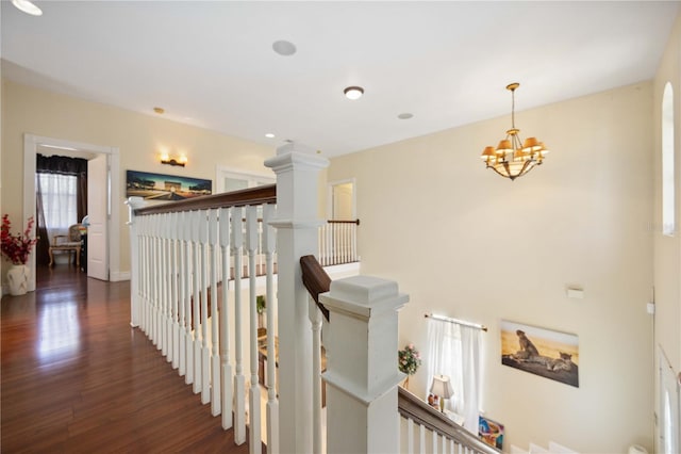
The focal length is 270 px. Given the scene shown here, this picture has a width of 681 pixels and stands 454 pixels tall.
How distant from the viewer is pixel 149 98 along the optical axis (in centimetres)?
371

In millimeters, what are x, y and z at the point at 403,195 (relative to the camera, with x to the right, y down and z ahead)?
(1284, -637, 5406)

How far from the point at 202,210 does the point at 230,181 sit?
4532 mm

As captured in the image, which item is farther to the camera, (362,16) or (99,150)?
(99,150)

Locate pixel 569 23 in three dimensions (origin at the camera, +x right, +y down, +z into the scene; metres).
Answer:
(1.95, -1.72, 2.26)

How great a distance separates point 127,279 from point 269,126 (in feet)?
11.0

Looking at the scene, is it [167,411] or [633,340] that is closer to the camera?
[167,411]

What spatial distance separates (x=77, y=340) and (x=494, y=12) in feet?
13.6

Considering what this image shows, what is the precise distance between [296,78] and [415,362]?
5048 millimetres

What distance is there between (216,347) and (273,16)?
251 cm

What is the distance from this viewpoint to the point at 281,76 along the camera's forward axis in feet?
10.2

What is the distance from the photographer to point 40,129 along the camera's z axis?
11.5 ft

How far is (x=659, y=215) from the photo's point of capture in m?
2.88

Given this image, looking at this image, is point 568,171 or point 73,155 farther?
point 73,155

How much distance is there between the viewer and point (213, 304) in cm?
125

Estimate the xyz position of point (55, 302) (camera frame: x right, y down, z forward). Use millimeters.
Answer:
(-3237, 853, 3031)

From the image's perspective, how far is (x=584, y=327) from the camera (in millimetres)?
3523

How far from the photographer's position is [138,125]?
4238mm

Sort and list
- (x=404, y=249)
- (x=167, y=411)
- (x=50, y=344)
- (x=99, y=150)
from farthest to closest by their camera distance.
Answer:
(x=404, y=249)
(x=99, y=150)
(x=50, y=344)
(x=167, y=411)

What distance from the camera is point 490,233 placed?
4.31 metres

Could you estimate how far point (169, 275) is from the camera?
1628mm

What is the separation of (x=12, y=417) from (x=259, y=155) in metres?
5.12

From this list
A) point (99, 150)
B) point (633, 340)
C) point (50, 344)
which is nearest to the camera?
point (50, 344)
